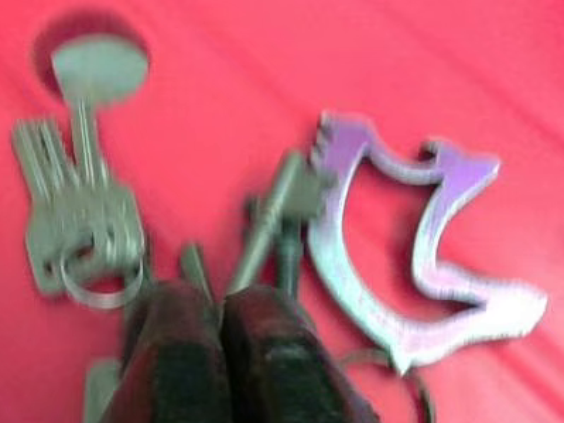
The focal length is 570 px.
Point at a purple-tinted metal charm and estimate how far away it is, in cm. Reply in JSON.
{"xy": [506, 311], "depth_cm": 11.4}
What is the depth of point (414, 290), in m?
0.12
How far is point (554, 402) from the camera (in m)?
0.11
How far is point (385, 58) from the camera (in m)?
0.14
